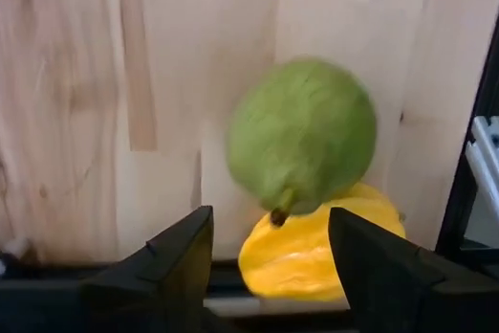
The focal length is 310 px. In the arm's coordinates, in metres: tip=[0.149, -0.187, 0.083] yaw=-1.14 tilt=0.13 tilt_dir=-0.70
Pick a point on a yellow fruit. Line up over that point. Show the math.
Yellow fruit: at (314, 254)
Going straight down, the gripper lands at: (245, 150)
Offset right in the picture ≈ 0.035 m
Offset up in the picture ≈ -0.053 m
Picture right, in the arm's axes = (cos(yaw), sin(yaw)) = (cos(-1.14), sin(-1.14)) = (0.418, -0.909)
Picture up, in the arm's axes = (-sin(yaw), cos(yaw)) = (0.909, 0.418)
Move = offset right * picture right + offset up * picture up = 0.035 * (0.418, -0.909) + (-0.053) * (0.909, 0.418) = (-0.034, -0.054) m
Goal = tip + move = (0.149, -0.187) + (-0.034, -0.054) = (0.115, -0.241) m
Distance to move = sqrt((-0.034)^2 + (-0.054)^2) = 0.064 m
Lined up to begin with (within 0.02 m)? 0.064 >= 0.02, so no
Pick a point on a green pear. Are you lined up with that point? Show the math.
Green pear: at (303, 133)
Going straight down, the gripper lands at: (245, 150)
Offset right in the picture ≈ 0.019 m
Offset up in the picture ≈ 0.024 m
Picture right, in the arm's axes = (cos(yaw), sin(yaw)) = (cos(-1.14), sin(-1.14)) = (0.418, -0.909)
Picture up, in the arm's axes = (-sin(yaw), cos(yaw)) = (0.909, 0.418)
Move = offset right * picture right + offset up * picture up = 0.019 * (0.418, -0.909) + 0.024 * (0.909, 0.418) = (0.030, -0.007) m
Goal = tip + move = (0.149, -0.187) + (0.030, -0.007) = (0.179, -0.194) m
Distance to move = sqrt(0.030^2 + (-0.007)^2) = 0.031 m
Lined up (within 0.02 m)? 0.031 >= 0.02, so no
